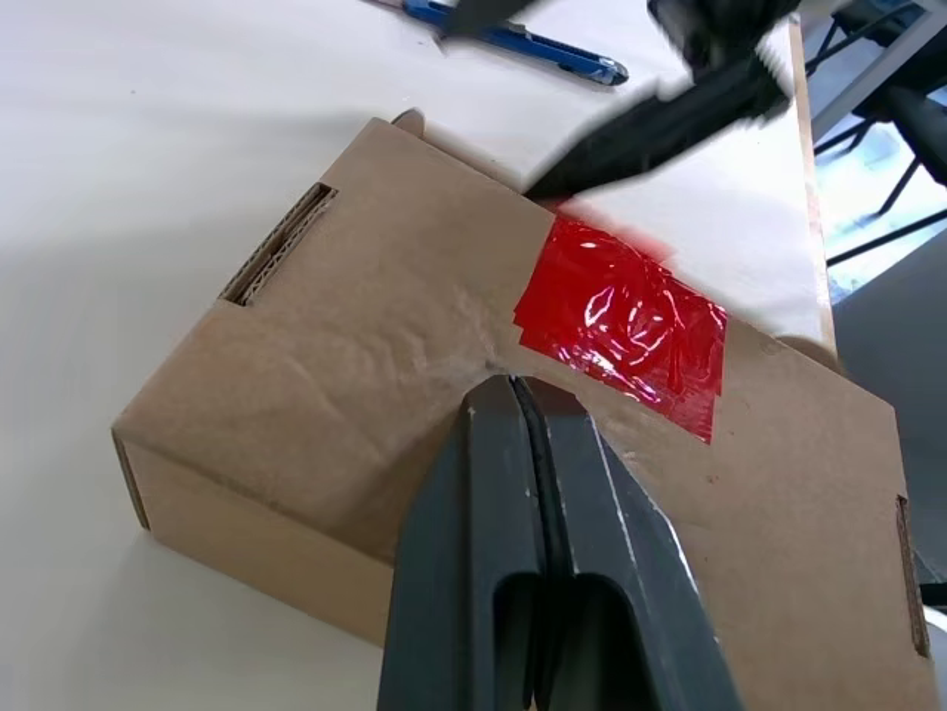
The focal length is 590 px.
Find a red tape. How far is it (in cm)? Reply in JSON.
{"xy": [600, 310], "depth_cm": 12.7}
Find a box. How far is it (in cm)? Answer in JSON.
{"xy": [277, 445], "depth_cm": 8.9}
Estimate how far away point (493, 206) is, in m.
0.13
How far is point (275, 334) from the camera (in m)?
0.10
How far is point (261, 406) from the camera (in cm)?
9.1
